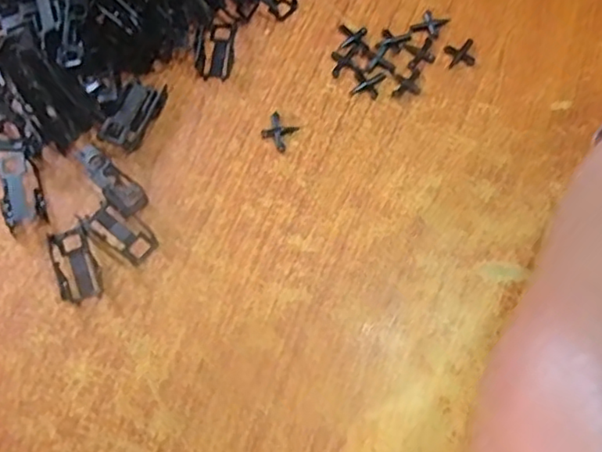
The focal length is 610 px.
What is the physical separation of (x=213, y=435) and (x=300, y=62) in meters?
0.208

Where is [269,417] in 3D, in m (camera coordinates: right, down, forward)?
(-0.014, 0.086, 0.273)

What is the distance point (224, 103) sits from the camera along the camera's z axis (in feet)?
1.126

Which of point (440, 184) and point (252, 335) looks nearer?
point (252, 335)

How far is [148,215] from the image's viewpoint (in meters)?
0.315

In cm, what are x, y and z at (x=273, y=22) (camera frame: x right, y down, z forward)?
(-1.7, -12.2, 36.6)

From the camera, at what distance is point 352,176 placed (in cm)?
32.1

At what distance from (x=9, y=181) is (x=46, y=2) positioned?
9.7 centimetres

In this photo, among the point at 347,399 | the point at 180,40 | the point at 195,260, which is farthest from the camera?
the point at 180,40

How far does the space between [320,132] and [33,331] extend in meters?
0.177

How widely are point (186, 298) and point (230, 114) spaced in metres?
0.108

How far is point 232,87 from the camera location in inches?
13.67

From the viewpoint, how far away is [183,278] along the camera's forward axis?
11.84 inches

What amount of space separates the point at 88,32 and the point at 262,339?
194 mm

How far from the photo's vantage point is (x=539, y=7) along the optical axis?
1.201ft

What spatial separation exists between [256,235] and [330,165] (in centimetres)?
5.6

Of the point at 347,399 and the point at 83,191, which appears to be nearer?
the point at 347,399

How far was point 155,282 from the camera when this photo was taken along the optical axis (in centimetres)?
30.0

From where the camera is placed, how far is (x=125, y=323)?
11.51 inches

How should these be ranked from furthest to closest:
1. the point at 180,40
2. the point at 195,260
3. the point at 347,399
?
the point at 180,40, the point at 195,260, the point at 347,399

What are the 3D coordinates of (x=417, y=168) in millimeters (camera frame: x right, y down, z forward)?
(62, -30, 323)

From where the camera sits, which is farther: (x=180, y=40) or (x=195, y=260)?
(x=180, y=40)

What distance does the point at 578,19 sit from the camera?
36.1 cm
